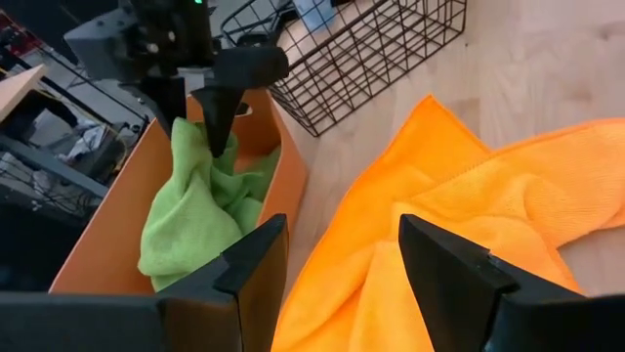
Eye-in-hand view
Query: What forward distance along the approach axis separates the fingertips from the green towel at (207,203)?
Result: Roughly 16.7 cm.
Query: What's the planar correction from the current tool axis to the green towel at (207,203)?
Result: The in-plane displacement from the gripper axis to the green towel at (207,203) amounts to 10.9 cm to the left and 6.5 cm down.
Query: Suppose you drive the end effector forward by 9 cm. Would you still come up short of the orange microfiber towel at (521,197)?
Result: Yes.
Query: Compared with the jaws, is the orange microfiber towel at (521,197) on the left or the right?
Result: For the orange microfiber towel at (521,197), it's right.
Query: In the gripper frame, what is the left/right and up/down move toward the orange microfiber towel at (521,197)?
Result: You'd move 14.7 cm to the right and 3.9 cm down.
